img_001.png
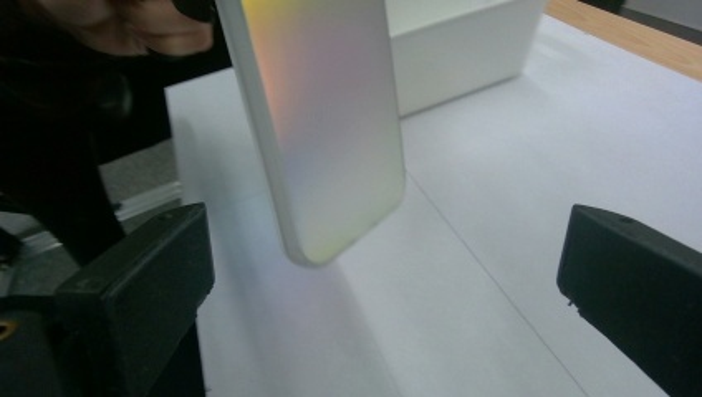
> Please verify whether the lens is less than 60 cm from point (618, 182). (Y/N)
Y
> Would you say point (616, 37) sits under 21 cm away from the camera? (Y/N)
N
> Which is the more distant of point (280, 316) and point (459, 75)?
point (459, 75)
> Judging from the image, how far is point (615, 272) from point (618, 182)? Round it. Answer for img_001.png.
around 26 cm
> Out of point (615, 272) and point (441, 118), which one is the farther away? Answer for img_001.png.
point (441, 118)
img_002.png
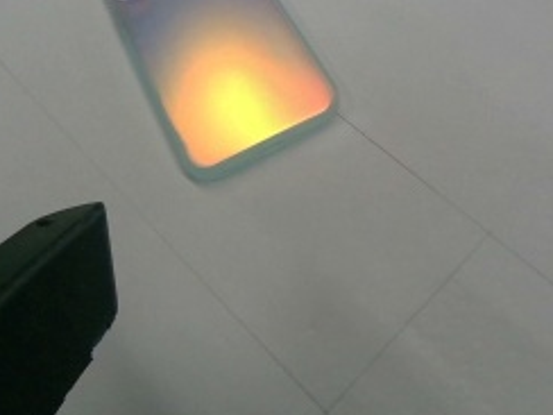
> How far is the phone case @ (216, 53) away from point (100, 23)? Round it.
around 7 cm
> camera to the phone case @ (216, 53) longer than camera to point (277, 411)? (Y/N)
Y
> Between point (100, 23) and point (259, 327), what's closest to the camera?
point (259, 327)
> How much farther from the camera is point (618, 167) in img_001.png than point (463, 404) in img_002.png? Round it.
12 cm
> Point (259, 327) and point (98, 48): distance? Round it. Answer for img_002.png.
around 16 cm
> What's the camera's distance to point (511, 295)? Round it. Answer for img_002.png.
around 18 cm
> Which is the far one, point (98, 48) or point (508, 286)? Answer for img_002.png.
point (98, 48)
